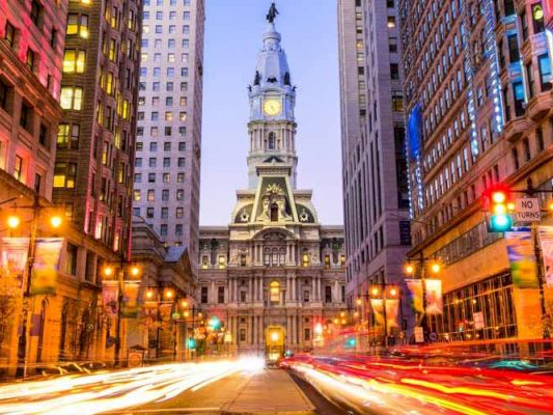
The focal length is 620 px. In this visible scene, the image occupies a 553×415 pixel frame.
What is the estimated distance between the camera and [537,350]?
2934 cm

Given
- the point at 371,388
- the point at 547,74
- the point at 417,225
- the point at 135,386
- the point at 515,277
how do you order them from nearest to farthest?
1. the point at 371,388
2. the point at 135,386
3. the point at 515,277
4. the point at 547,74
5. the point at 417,225

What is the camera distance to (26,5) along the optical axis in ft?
138

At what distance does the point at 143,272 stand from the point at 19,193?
35522 mm

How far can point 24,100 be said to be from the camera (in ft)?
140

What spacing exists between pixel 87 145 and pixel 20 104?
1518 centimetres

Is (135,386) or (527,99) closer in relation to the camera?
(135,386)

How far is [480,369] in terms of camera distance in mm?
17890

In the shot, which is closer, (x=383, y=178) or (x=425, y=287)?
(x=425, y=287)

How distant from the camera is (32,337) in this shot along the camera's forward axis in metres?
44.2

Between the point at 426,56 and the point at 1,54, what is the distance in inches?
1698

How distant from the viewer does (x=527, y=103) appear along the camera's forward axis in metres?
39.3

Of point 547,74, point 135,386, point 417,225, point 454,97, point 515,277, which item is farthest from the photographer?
point 417,225

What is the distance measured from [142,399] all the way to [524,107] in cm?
3446

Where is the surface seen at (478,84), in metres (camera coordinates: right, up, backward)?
(15.93, 9.68, -48.76)

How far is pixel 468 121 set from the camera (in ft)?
170

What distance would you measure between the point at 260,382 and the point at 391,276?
5196 centimetres

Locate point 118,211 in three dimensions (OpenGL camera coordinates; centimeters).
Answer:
(-1707, -39, -6696)

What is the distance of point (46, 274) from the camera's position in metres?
30.3

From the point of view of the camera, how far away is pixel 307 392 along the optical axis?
19.5 meters

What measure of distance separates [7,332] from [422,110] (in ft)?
153

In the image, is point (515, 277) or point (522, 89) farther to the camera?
point (522, 89)

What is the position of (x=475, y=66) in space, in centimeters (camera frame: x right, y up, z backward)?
(1583, 1117, -4923)
